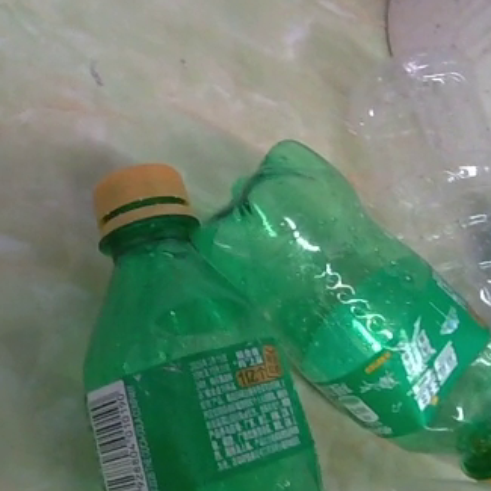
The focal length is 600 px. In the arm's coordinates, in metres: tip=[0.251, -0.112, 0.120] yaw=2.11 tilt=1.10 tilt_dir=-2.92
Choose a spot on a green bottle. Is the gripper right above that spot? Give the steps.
Green bottle: at (200, 479)
Going straight down, the gripper lands at: (90, 478)
Offset right in the picture ≈ 0.019 m
Offset up in the picture ≈ -0.002 m
Picture right, in the arm's axes = (cos(yaw), sin(yaw)) = (cos(2.11), sin(2.11)) = (-0.513, 0.858)
Picture up, in the arm's axes = (-sin(yaw), cos(yaw)) = (-0.858, -0.513)
Move = offset right × picture right + offset up × picture up = 0.019 × (-0.513, 0.858) + (-0.002) × (-0.858, -0.513) = (-0.008, 0.017) m
Goal = tip + move = (0.251, -0.112) + (-0.008, 0.017) = (0.243, -0.095) m
Distance to move = √((-0.008)² + 0.017²) = 0.019 m
Lined up (within 0.02 m)? 0.019 < 0.02, so yes
